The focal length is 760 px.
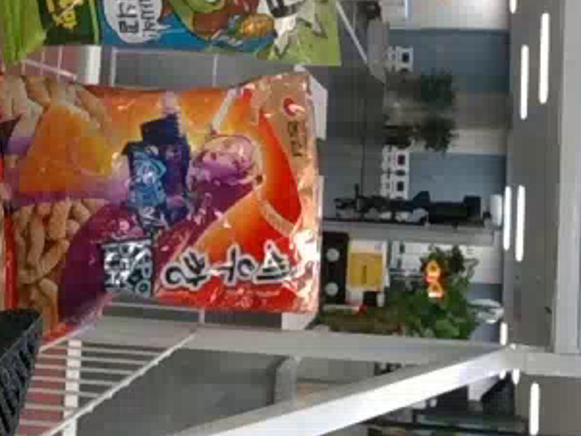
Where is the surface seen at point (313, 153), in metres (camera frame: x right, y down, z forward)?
(0.016, -0.046, 0.531)

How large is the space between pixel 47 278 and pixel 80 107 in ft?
0.337

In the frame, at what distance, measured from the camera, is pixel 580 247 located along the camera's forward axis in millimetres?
500

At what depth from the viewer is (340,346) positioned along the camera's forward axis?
1.748 feet

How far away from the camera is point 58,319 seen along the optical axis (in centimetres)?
46.4

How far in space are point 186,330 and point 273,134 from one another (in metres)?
0.152

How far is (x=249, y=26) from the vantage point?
1.604 feet

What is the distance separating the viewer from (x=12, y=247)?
46.3 cm

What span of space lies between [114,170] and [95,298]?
75 millimetres

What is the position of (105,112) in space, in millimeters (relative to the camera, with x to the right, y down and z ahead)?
(-110, -64, 458)

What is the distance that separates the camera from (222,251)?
48.8 cm

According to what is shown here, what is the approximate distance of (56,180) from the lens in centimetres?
45.4

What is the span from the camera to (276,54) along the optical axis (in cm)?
51.7

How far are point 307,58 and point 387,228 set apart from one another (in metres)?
4.120

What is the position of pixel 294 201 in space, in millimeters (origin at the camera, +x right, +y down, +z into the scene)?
(3, -12, 515)

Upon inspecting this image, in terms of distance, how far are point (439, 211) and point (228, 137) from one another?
408.6cm

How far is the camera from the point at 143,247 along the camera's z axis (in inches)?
18.40
